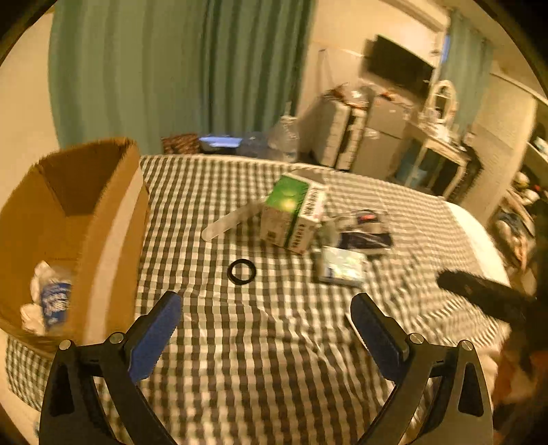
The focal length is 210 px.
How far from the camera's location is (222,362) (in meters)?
0.208

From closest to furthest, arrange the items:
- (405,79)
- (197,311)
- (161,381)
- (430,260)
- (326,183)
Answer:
(161,381), (197,311), (430,260), (326,183), (405,79)

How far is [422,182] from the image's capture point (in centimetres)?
170.7

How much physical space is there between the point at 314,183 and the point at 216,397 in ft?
1.105

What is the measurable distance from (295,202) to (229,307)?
6.76 inches

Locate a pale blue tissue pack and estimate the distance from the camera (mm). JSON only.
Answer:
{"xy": [340, 265], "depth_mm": 302}

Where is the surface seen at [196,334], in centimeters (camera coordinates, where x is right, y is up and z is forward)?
(-8.9, -12.8, 22.7)

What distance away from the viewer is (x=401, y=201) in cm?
48.4

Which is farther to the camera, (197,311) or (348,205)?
(348,205)

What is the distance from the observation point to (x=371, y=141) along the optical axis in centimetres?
156.3

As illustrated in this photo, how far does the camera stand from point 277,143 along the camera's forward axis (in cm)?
159.8

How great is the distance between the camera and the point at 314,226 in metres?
0.284

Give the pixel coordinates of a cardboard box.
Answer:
(102, 218)

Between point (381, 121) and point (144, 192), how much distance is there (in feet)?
5.990

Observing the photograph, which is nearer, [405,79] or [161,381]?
[161,381]

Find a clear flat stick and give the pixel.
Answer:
(229,221)

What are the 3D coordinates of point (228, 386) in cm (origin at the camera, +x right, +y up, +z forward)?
(-4.4, -17.7, 18.8)

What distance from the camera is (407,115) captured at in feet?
4.324

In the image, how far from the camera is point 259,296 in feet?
0.914

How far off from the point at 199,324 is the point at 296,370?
5.22 inches

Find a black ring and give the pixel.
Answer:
[242, 271]
